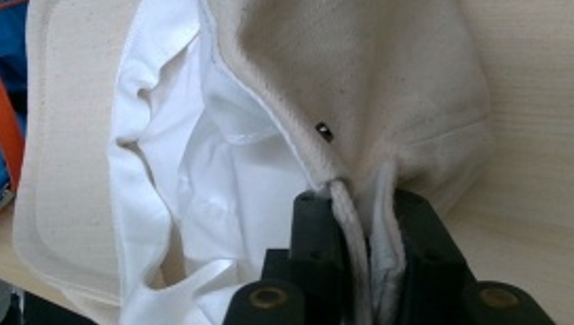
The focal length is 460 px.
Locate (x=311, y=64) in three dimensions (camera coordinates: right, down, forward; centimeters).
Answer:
(0.6, -2.2, 10.7)

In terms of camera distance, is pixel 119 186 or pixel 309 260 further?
pixel 119 186

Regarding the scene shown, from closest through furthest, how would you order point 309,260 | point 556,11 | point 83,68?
1. point 309,260
2. point 556,11
3. point 83,68

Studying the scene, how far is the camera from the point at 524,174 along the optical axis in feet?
0.53

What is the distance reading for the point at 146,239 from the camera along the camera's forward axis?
23.1 cm

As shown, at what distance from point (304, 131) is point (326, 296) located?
0.04 meters

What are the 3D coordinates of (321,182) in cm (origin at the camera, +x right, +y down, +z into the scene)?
(0.7, 0.4, 9.4)

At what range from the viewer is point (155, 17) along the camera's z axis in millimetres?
232

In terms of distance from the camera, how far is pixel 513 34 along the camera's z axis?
164 millimetres

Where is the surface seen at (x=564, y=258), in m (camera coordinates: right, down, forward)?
(0.099, 0.034, 0.155)

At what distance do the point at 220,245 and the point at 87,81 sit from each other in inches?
5.47

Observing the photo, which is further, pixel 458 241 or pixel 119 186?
pixel 119 186

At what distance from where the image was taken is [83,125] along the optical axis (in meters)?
0.27

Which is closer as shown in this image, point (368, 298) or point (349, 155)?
point (368, 298)

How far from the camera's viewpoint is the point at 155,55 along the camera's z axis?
23.4 cm

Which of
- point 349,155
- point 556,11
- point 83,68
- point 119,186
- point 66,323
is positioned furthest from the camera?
point 66,323

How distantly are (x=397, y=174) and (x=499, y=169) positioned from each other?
80 millimetres

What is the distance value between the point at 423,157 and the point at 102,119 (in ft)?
0.68

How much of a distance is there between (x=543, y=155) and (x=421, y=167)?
7.2 centimetres

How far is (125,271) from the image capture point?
23.3 centimetres

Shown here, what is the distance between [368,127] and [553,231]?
0.09 metres

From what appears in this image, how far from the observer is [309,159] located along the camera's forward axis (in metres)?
0.10

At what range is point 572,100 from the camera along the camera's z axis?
0.505ft
